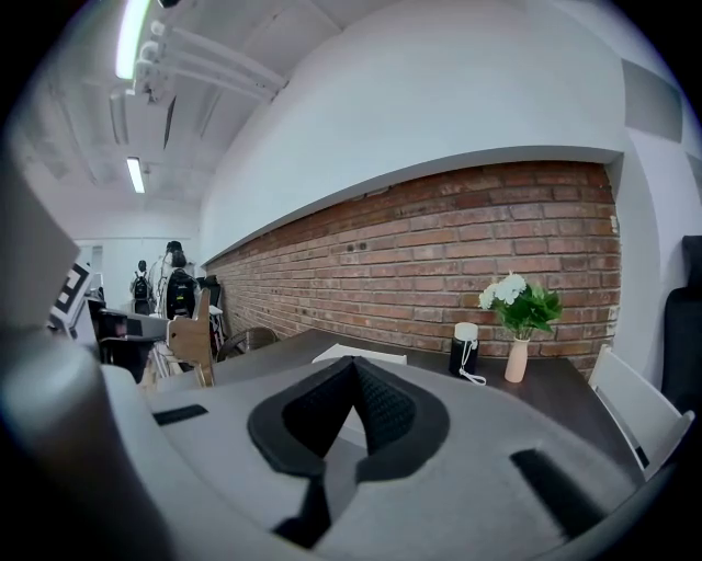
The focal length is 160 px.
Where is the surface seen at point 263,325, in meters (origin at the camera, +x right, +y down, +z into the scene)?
(-0.820, 0.457, 1.395)

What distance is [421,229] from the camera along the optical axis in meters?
0.590

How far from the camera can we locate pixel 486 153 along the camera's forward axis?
13.41 inches

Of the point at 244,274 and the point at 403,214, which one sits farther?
the point at 244,274

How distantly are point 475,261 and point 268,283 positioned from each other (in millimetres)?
1367

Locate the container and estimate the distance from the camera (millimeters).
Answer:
(464, 356), 385 millimeters

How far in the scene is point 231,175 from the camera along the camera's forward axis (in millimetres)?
1505

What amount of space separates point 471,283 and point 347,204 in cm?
64.0

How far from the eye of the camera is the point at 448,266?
54.6 centimetres

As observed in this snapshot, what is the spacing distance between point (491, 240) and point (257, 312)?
1777mm

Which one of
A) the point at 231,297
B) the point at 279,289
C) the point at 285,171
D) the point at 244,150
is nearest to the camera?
the point at 285,171

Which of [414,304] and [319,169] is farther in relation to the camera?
[319,169]

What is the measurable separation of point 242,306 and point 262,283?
2.168 ft

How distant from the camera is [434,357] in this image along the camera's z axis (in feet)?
1.767

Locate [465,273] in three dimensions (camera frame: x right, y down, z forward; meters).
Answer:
(0.394, -0.012, 0.511)

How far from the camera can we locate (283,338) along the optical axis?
1200 millimetres

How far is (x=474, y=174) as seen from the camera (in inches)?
17.91

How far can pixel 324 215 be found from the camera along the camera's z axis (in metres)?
0.867
